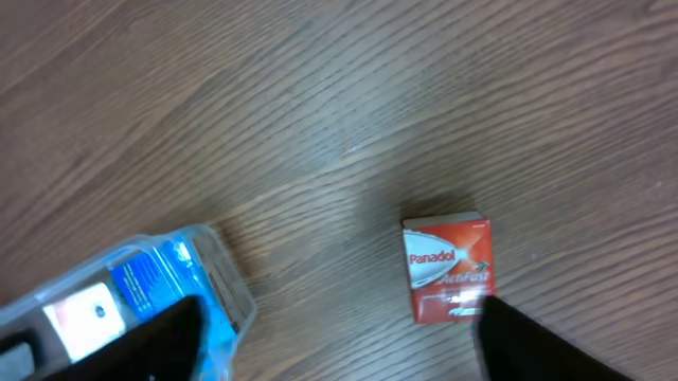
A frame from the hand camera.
Prompt: What depth does the camera see pixel (326, 354) at? No need to be exact.
Response: 35 cm

Prompt: Guess how far pixel (66, 228) is from the lens. No need to be exact.
Response: 36 cm

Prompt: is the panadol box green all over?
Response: no, it's mostly red

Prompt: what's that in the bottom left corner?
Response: a clear plastic bin with things in it

Prompt: Distance from pixel (66, 228) to the red Panadol box at (448, 268)? No need to be exact.
Response: 39 cm

Prompt: Estimate how far from the lens the red Panadol box at (448, 268) is. No need to be exact.
Response: 29 cm

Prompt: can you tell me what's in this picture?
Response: a red panadol box sits on a brown wood-grain surface, with a clear bin of blue and white items at the lower left and dark blurry gripper fingers at the bottom.

